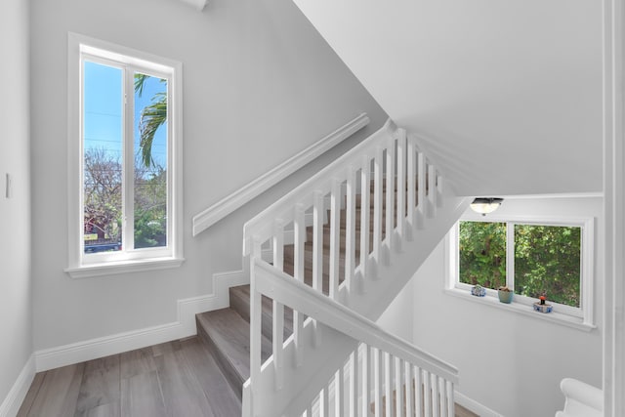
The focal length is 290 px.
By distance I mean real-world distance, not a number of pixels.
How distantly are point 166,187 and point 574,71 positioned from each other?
2458 mm

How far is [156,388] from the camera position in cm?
167

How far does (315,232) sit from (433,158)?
102 centimetres

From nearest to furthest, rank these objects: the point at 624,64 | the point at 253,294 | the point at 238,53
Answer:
the point at 624,64 → the point at 253,294 → the point at 238,53

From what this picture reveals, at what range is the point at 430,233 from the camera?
195 centimetres

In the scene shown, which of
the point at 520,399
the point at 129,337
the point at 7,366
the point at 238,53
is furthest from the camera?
the point at 520,399

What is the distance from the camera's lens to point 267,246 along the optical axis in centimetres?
276

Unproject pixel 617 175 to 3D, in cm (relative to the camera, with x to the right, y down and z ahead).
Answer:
(35, -4, 33)

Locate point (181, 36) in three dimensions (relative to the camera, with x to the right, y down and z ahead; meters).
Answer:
(-1.03, -1.35, 2.30)

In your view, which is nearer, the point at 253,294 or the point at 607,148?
the point at 607,148

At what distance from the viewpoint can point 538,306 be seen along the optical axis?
2.97 meters

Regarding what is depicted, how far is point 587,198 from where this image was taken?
8.73 ft

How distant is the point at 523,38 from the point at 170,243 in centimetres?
243

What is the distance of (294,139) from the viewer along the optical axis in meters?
2.90

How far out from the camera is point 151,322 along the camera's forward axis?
214 cm

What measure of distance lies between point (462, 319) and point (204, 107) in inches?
145

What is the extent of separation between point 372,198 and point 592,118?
1762mm

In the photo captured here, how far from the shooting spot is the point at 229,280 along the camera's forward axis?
2.44 m

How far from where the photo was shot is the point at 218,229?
2.43 metres

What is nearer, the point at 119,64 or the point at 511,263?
the point at 119,64

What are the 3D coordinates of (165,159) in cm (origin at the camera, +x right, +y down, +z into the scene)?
(-116, -39, 232)

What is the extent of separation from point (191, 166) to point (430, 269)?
323 centimetres
